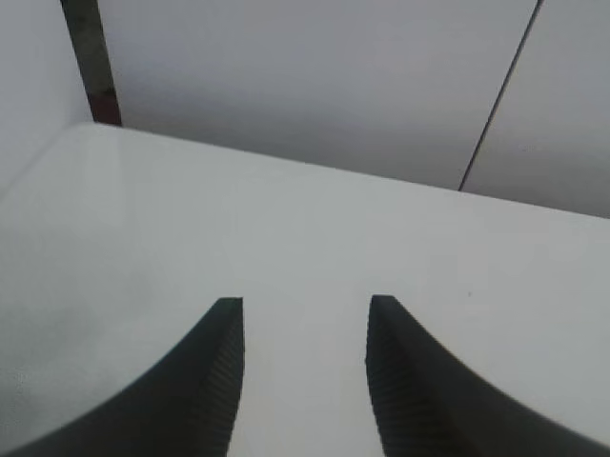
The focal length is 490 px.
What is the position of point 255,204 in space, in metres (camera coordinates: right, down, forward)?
(-0.052, -0.011, 0.464)

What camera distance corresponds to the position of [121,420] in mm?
70

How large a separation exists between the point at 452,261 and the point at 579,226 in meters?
0.159

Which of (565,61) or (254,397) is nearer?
(254,397)

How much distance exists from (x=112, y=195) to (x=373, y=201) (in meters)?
0.245

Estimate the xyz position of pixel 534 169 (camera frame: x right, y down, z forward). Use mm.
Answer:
(254, -53, 563)

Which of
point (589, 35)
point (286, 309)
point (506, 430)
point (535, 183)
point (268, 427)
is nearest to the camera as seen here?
point (506, 430)

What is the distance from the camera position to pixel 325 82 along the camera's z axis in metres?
0.526

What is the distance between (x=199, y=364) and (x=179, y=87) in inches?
20.59

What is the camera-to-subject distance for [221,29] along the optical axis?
508mm

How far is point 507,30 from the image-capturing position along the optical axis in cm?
46.8

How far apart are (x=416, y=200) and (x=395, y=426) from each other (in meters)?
0.415

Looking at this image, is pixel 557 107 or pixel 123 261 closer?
pixel 123 261

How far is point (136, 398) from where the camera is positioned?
0.076 meters

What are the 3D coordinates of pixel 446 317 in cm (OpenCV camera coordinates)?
(10.7, 8.1, 39.1)

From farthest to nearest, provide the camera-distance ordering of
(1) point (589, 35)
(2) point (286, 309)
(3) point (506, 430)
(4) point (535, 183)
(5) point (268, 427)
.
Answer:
(4) point (535, 183) > (1) point (589, 35) > (2) point (286, 309) > (5) point (268, 427) > (3) point (506, 430)

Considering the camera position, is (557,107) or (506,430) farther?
(557,107)

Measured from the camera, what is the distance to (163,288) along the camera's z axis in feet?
1.255

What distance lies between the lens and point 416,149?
1.854ft

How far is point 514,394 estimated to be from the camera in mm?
351

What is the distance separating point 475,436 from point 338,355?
30.1 cm

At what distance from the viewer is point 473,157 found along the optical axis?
57.0cm

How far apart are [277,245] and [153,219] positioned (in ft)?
0.366
